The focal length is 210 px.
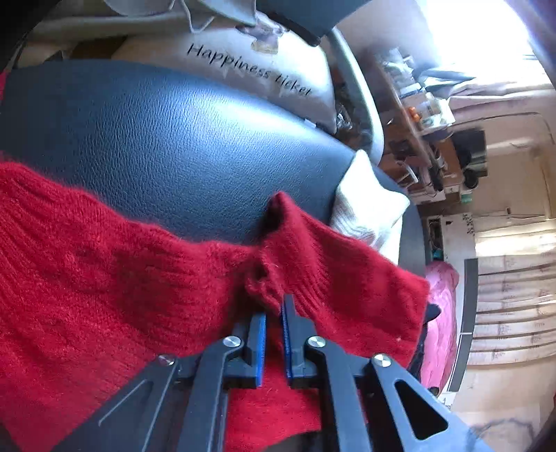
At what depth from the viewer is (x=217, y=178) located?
0.434ft

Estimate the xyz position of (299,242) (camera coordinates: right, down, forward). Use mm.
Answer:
(16, 0, 135)

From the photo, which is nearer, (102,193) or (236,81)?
(102,193)

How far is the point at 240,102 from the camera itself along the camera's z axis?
0.152m

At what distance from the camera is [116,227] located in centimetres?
9.1

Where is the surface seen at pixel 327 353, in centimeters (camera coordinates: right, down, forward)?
(2.0, 4.2, 7.0)

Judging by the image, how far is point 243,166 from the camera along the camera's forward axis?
0.146 meters

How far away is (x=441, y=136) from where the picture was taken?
3.511 feet

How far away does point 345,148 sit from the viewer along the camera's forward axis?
0.253 m

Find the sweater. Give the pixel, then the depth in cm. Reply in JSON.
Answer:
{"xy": [348, 275], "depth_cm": 14.4}

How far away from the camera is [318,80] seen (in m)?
0.392

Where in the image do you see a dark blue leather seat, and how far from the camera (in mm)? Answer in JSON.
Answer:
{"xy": [167, 139], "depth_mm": 110}

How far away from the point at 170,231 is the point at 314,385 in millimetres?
104

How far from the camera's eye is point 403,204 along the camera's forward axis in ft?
0.927

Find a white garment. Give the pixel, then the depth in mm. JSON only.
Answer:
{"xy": [365, 212], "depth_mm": 218}

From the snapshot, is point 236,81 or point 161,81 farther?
point 236,81

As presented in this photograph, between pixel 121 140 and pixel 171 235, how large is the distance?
0.220 feet

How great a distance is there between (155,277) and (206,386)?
0.068 metres

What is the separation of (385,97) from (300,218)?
2.997 feet
